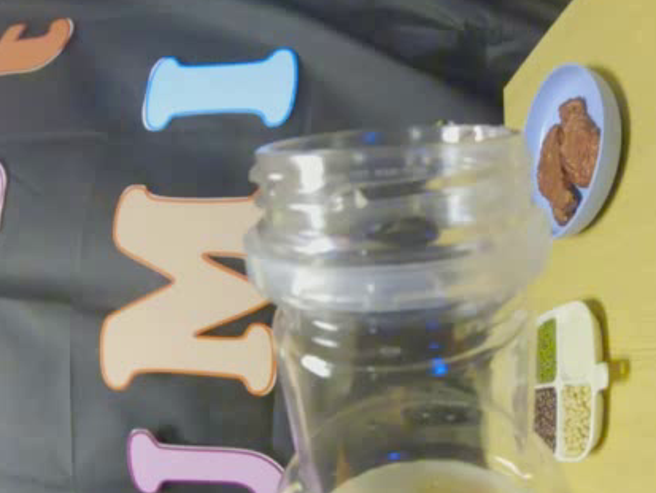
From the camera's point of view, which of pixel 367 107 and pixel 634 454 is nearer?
pixel 634 454

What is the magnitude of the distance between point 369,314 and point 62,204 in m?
0.940

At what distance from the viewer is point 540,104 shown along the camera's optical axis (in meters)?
0.527

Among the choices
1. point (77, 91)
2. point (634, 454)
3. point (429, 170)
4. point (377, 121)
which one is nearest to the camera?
point (429, 170)

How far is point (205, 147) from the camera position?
2.819 feet

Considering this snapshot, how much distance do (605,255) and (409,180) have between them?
0.383 m

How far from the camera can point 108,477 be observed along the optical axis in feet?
2.362

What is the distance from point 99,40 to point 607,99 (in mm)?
1028

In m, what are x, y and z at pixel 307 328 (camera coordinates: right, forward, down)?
(-0.003, 0.079, 0.014)

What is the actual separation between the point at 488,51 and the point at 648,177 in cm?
66.4

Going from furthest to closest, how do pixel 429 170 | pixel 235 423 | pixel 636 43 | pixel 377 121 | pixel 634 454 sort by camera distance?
1. pixel 377 121
2. pixel 235 423
3. pixel 636 43
4. pixel 634 454
5. pixel 429 170

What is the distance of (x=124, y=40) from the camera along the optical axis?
971 millimetres

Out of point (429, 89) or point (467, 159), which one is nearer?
point (467, 159)

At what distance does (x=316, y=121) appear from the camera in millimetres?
851

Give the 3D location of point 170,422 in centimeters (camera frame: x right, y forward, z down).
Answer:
(-25.2, 73.4, 29.1)

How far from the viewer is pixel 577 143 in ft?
1.456

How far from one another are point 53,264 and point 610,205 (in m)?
0.846

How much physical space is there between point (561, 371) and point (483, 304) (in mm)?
385

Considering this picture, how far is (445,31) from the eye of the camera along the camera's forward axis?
2.989ft

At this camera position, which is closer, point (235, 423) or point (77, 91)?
point (235, 423)

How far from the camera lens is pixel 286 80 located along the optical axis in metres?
0.881

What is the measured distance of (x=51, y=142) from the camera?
91.3 cm

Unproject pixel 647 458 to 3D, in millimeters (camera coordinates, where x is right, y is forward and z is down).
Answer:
(208, 268, 156)
